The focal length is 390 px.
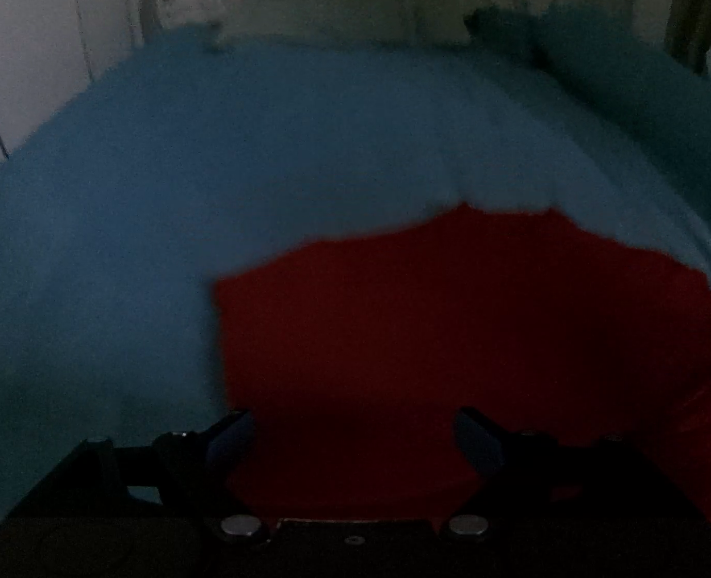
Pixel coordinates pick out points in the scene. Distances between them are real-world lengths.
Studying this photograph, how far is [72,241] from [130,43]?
1.406 m

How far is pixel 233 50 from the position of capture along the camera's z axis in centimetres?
85.0

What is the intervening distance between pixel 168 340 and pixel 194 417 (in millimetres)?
69

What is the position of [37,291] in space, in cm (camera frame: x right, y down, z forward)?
(-30.0, -0.5, 27.5)

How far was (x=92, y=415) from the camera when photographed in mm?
209

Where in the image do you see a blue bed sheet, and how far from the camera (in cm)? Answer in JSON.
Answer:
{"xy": [204, 174], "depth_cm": 42.2}

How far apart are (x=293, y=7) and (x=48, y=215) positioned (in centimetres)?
91.7

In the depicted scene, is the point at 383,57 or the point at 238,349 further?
the point at 383,57

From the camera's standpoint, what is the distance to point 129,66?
822mm

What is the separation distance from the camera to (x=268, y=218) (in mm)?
363

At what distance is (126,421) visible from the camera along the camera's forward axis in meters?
0.208

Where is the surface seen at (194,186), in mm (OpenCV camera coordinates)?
(-183, -119, 406)

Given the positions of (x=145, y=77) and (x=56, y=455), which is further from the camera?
(x=145, y=77)

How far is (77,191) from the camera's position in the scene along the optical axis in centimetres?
39.5

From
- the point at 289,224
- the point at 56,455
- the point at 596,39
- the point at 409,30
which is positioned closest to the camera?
the point at 56,455

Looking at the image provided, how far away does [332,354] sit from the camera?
0.256 m

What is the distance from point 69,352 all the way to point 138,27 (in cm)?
165.2

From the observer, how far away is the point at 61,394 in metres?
0.216

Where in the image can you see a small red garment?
[463, 330]
